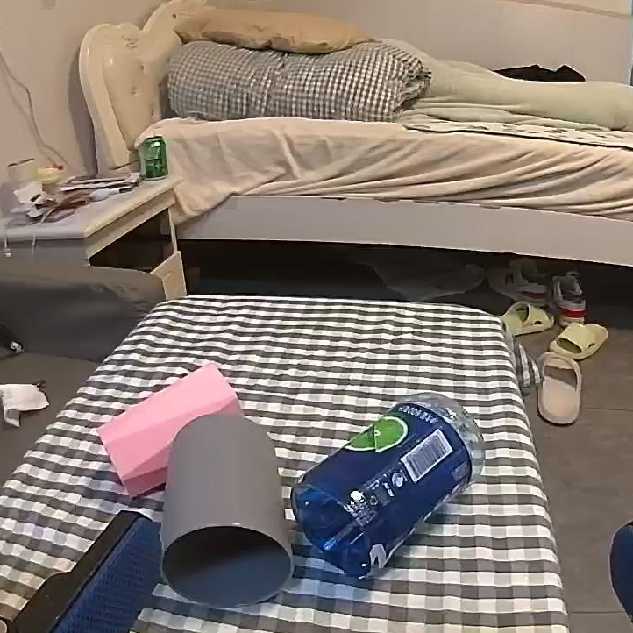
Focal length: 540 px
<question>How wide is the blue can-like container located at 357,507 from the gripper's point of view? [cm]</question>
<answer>6.1</answer>
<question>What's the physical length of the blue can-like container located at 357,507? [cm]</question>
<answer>12.0</answer>
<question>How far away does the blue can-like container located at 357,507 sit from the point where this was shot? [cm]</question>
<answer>26.5</answer>
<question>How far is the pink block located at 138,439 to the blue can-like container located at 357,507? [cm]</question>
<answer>15.6</answer>
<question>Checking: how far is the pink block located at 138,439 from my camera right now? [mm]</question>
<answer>319</answer>
